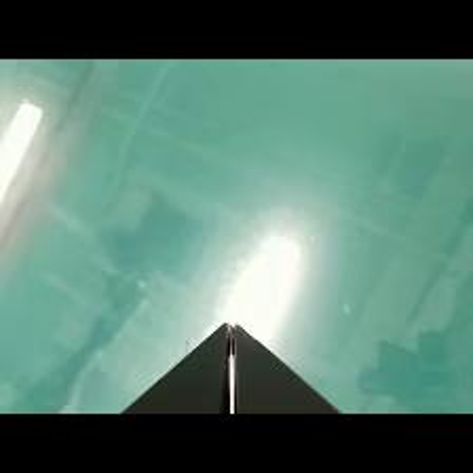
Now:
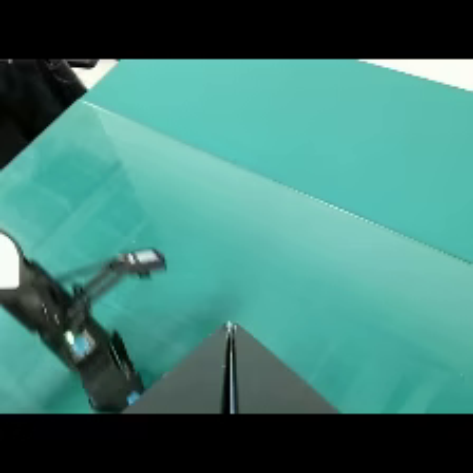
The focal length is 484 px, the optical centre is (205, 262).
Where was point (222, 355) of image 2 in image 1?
on the gripper
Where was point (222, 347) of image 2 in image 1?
on the gripper
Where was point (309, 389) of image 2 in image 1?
on the gripper
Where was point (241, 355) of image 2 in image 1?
on the gripper
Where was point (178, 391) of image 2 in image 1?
on the gripper
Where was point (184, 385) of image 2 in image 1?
on the gripper
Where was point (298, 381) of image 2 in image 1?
on the gripper
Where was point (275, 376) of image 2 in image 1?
on the gripper
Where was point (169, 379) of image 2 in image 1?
on the gripper
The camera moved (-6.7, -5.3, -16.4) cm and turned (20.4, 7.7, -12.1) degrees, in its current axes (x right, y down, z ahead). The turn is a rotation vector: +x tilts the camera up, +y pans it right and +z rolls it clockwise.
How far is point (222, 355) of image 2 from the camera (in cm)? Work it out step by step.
In image 1: it moves with the camera, so can't triangulate
Estimated depth: about 13.8 cm
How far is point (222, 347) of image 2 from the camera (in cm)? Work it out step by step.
In image 1: it moves with the camera, so can't triangulate
Estimated depth: about 14.5 cm
